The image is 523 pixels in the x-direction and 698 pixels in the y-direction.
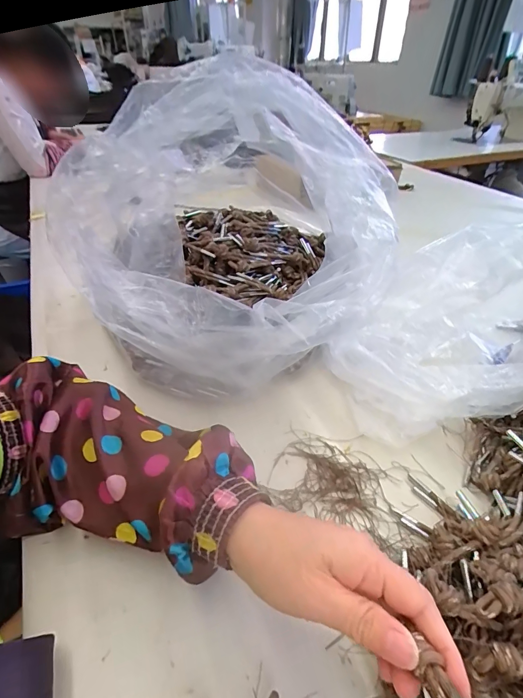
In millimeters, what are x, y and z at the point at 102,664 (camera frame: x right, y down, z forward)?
(-105, 208, 244)

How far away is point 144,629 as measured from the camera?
0.260 meters

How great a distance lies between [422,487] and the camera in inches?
13.79

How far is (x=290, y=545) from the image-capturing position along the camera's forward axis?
20.3 cm

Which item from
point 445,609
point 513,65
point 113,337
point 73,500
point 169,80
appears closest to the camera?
point 445,609

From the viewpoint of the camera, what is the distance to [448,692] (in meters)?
0.170

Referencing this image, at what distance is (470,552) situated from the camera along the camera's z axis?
0.270 m

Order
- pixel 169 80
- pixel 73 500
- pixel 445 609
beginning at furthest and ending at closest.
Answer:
1. pixel 169 80
2. pixel 73 500
3. pixel 445 609

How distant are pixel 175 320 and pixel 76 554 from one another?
0.211 metres

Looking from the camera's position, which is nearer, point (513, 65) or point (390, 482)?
point (390, 482)

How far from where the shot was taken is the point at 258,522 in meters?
0.218

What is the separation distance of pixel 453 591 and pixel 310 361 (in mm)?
275

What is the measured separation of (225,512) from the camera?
222mm

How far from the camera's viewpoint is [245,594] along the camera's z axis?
27.6 cm

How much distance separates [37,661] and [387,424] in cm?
33.6

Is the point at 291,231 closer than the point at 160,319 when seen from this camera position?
No

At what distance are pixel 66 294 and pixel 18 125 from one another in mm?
1049

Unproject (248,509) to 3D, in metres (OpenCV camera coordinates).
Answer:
(-0.008, 0.098, 0.226)

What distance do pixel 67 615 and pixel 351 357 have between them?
33.3cm

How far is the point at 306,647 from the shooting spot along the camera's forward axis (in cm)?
25.3

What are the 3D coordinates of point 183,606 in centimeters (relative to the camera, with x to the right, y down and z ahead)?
(-5.8, 19.0, 27.3)

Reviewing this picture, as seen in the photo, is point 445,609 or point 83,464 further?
point 83,464

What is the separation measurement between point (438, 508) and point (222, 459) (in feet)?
0.689
